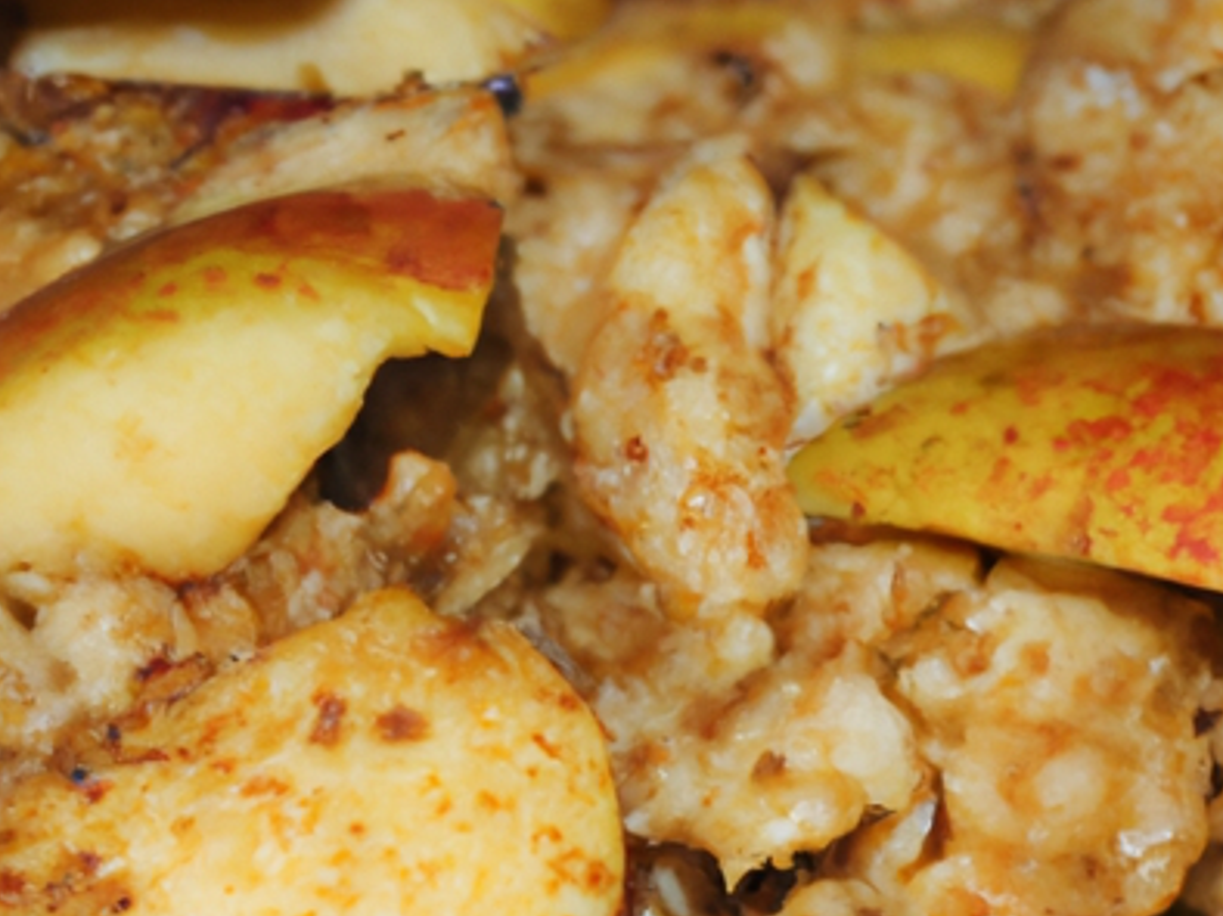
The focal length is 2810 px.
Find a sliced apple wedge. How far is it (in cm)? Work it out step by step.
Position in the image: (280, 26)
Edge pixels: (26, 26), (529, 26)
Size in the image = 529 - 26 = 503 px
Real size: about 4.2 cm
Depth = focal length * real size / size in the image = 2810 * 4.2 / 503 = 23.5 cm
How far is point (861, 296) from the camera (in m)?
0.221
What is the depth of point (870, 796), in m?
0.208
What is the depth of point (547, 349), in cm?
22.3
